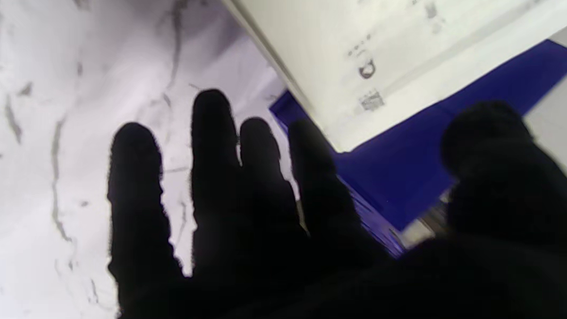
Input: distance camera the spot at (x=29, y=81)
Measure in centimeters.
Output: The spot at (x=29, y=81) sits 9.7 cm from the camera.
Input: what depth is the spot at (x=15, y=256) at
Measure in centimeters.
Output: The distance between the lens and the spot at (x=15, y=256) is 14.1 cm.
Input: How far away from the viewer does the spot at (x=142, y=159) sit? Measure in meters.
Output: Relative to the camera, the spot at (x=142, y=159) sits at a depth of 0.096 m.
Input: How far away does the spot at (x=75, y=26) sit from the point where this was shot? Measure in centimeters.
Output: The camera sees the spot at (x=75, y=26) at a depth of 9.7 cm.
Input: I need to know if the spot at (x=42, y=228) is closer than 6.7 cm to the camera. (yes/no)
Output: no
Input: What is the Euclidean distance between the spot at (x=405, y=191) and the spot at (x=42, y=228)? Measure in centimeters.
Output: The vector from the spot at (x=405, y=191) to the spot at (x=42, y=228) has a length of 21.7 cm.
